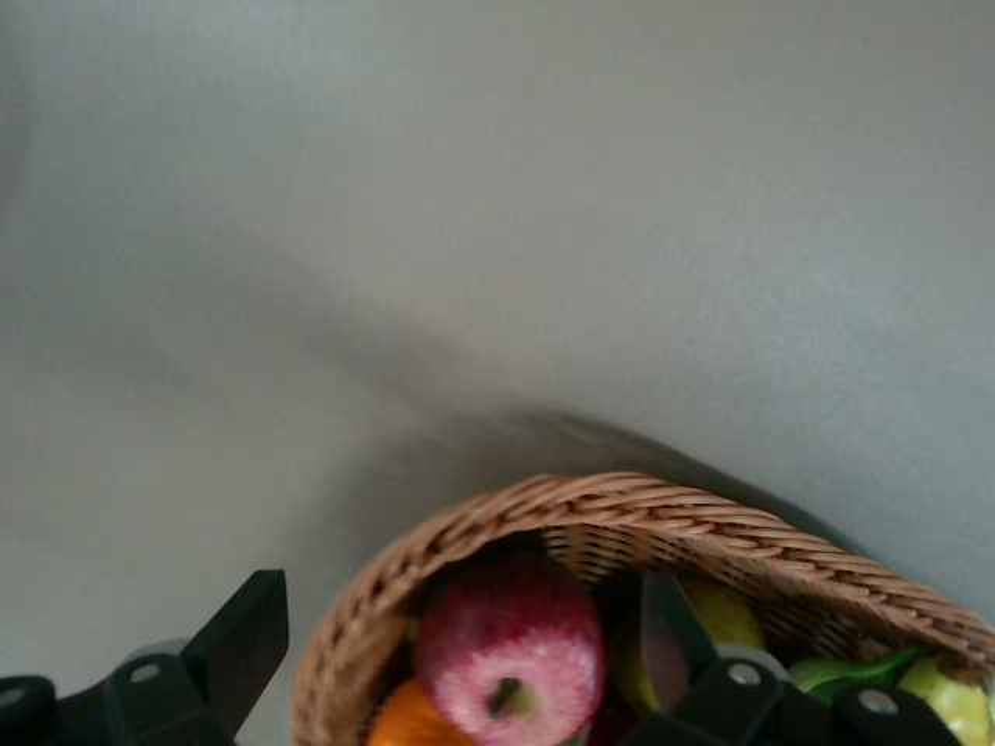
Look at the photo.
**From what the wrist cam shows, up or down to be dead-on the orange fruit at [409, 721]? Answer in a sentence.**
Go down.

**What two moves in the plane perpendicular to the gripper's axis would put the TCP in line with the apple at [509, 648]? Answer in a sentence.**
Shift 1.3cm right and 3.7cm down.

**Which way must you shift to be aligned with the orange fruit at [409, 721]: left or right? Tell me briefly.**
Going by the photo, left.

**The distance from the gripper fingertips to the yellow-green fruit at [958, 698] is what? Tell me briefly.**
About 22.6cm straight-line.

**remaining TCP advance to the orange fruit at [409, 721]? Tell me briefly.**
Close to 8.0cm.

**how much further forward from the jaw tips to the apple at [509, 648]
Tell me briefly.**
About 4.5cm, forward only.

